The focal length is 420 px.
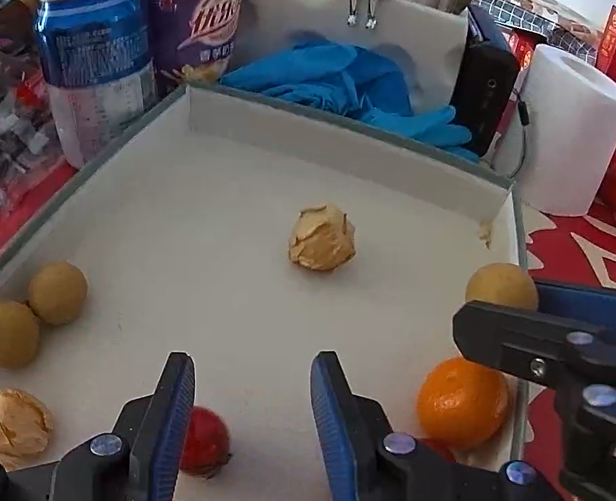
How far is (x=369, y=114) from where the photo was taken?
246mm

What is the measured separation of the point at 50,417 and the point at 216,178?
0.152 meters

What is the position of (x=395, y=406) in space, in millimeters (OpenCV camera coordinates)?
(36, 61, 156)

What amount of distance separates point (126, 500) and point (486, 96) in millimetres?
287

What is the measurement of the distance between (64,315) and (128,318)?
1.09 inches

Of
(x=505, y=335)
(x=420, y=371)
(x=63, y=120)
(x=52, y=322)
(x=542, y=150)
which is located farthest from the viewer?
(x=542, y=150)

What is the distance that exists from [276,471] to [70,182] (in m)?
0.151

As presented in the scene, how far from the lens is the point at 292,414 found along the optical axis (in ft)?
0.486

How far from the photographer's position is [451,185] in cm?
23.3

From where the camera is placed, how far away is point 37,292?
0.459ft

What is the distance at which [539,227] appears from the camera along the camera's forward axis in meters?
0.252

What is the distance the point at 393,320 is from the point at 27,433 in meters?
0.154

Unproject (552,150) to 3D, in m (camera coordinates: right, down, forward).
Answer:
(0.161, -0.064, 0.235)

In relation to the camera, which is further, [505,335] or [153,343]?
[153,343]

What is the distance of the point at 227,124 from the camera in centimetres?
24.8

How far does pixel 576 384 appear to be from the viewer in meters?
0.072

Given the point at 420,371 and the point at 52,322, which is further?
the point at 420,371

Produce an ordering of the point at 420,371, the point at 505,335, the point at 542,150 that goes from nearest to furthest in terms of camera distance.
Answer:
the point at 505,335
the point at 420,371
the point at 542,150

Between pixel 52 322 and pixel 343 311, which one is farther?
pixel 343 311

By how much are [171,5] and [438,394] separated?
0.746 ft

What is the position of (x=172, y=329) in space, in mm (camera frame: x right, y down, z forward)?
(-55, 33, 163)

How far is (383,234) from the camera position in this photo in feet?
0.719

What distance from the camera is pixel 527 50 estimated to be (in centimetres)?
116.8
